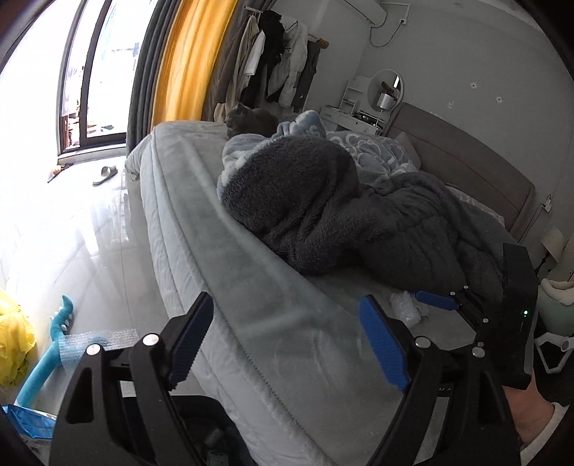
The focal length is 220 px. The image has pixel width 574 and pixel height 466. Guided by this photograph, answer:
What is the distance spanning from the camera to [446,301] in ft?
0.654

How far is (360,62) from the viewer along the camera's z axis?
76.67 inches

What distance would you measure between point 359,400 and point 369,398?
0.041ft

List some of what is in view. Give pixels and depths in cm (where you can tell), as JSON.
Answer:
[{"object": "grey bed", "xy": [273, 298], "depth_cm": 27.1}, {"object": "dark fleece blanket", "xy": [323, 212], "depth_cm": 29.8}, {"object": "crumpled clear plastic scrap", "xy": [405, 307]}]

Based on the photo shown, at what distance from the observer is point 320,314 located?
26.2 cm

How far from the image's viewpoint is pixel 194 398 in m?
0.254

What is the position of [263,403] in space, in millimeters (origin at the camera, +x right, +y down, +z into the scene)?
(-22, 168, 178)

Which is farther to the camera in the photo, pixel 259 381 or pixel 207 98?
pixel 207 98

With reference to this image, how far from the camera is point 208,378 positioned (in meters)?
0.240

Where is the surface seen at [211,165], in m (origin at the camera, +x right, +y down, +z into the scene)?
(-0.180, -0.176, 0.499)

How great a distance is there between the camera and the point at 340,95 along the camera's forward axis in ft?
7.207

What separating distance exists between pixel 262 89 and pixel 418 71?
1659 mm

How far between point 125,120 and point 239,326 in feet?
7.064

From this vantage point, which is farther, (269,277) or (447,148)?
(447,148)

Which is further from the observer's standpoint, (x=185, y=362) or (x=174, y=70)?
(x=174, y=70)

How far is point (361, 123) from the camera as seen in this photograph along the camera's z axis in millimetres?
1917

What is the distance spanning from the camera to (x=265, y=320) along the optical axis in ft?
0.797

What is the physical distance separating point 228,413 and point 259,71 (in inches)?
72.55
